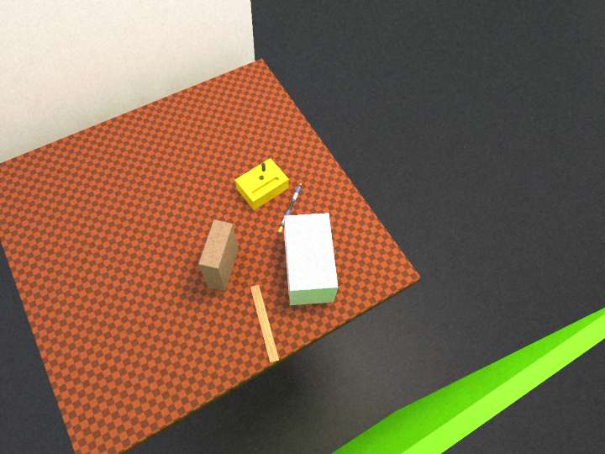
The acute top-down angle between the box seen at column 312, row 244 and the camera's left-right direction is 85°.
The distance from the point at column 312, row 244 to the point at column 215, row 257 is 19.5 cm.
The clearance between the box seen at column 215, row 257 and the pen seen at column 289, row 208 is 9.8 cm.
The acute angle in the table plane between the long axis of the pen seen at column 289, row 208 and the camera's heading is 17°.
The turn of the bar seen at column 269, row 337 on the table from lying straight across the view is 73°.
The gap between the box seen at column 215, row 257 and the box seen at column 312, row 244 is 10.3 cm.
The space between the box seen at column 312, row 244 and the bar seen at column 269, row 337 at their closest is 5.1 cm.
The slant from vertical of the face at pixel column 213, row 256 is 90°.
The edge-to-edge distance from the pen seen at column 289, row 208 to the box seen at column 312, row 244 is 0.9 cm.
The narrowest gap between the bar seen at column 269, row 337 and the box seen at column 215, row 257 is 4.8 cm.
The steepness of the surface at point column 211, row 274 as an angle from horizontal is 90°.
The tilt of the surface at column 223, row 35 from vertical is 0°.
